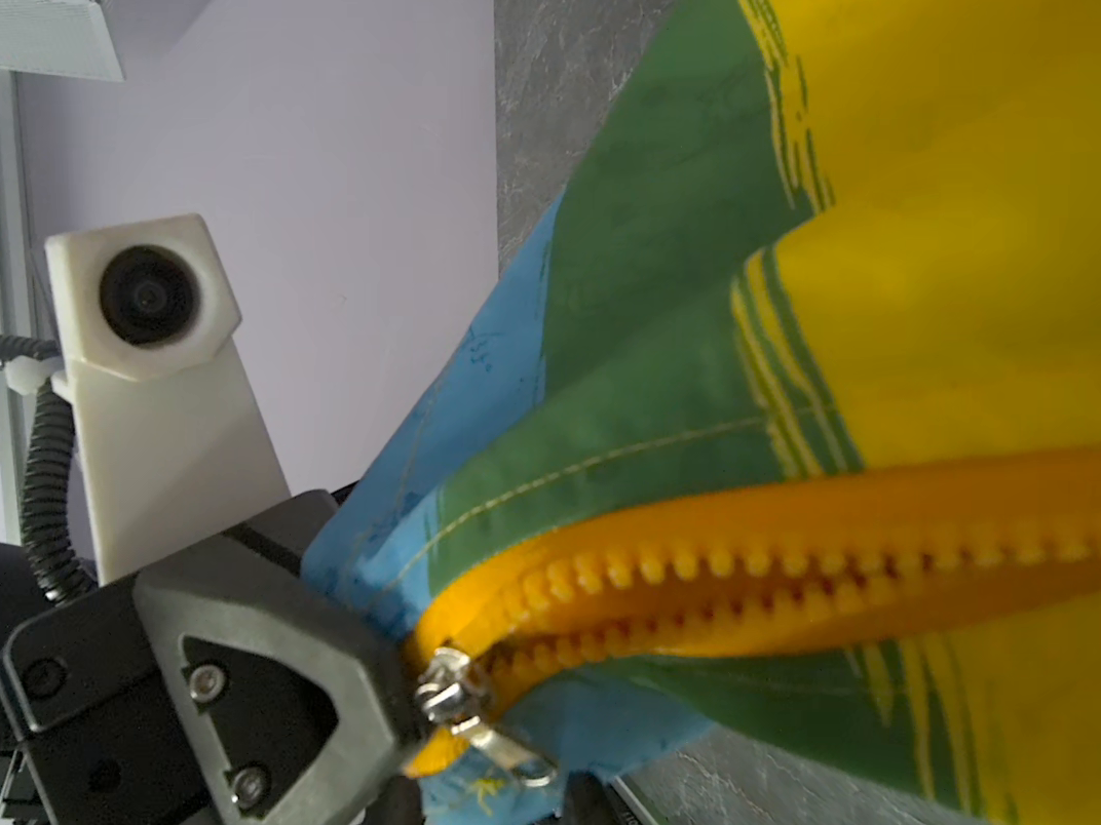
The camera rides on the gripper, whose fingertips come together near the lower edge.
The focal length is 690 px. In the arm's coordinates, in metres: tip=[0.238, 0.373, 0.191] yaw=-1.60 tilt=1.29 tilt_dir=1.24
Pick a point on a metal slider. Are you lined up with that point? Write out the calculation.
Metal slider: at (446, 686)
Where the gripper would land, going straight down: (691, 761)
Offset right in the picture ~ -0.004 m
Offset up in the picture ~ 0.016 m
Picture right, in the arm's axes = (cos(yaw), sin(yaw)) = (cos(-1.60), sin(-1.60)) = (-0.029, -1.000)
Picture up, in the arm's axes = (-sin(yaw), cos(yaw)) = (1.000, -0.029)
Move = offset right * picture right + offset up * picture up = -0.004 * (-0.029, -1.000) + 0.016 * (1.000, -0.029) = (0.016, 0.004) m
Target = tip + move = (0.238, 0.373) + (0.016, 0.004) = (0.254, 0.377) m
Length of the move = sqrt(0.016**2 + 0.004**2) = 0.016 m
Lined up (within 0.02 m)? 0.016 < 0.02, so yes
